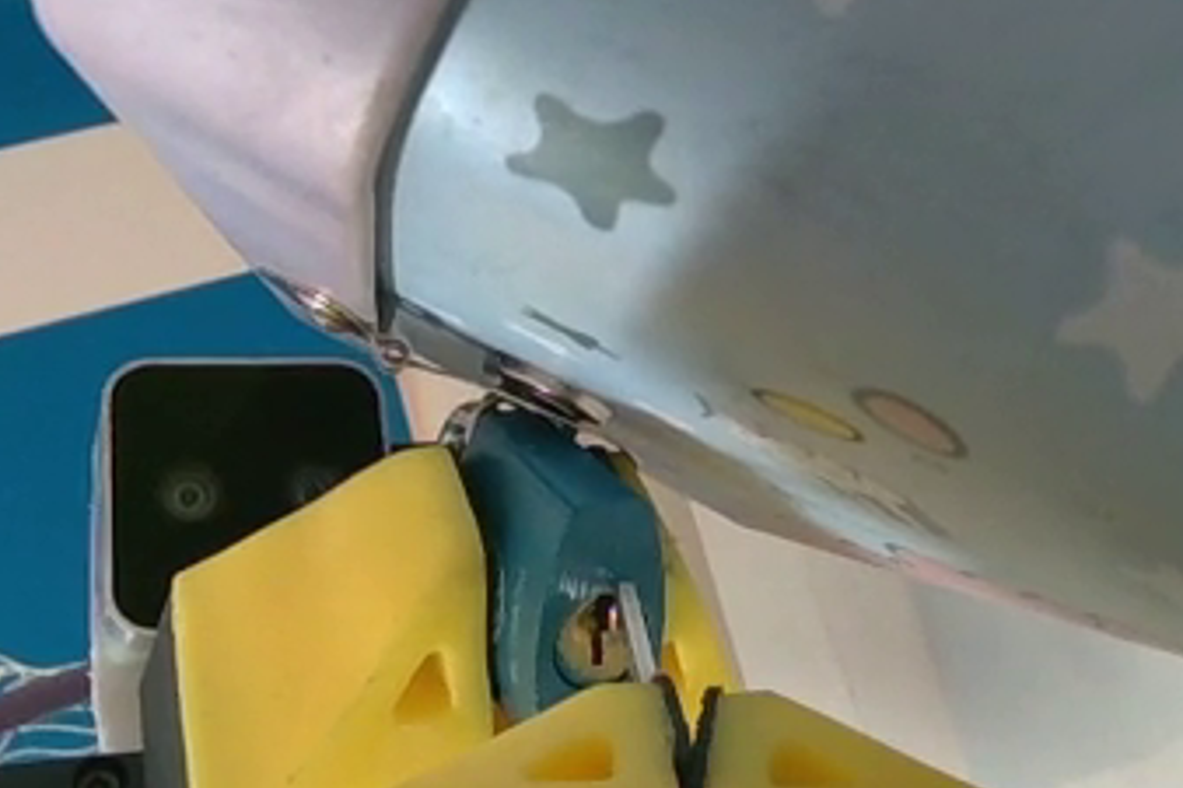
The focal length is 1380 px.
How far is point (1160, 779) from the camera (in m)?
0.29
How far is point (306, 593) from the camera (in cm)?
12.0
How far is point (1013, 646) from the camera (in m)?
0.35
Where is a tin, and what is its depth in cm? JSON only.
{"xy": [1146, 68], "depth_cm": 6.3}
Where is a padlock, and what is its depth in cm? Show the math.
Pixel: (565, 576)
Edge pixels: (490, 561), (662, 529)
Apparent size = sqrt((662 - 490)^2 + (561 - 529)^2) = 175 px
True size ≈ 1.5 cm
Distance = focal length * true size / apparent size = 1380 * 1.5 / 175 = 11.8 cm
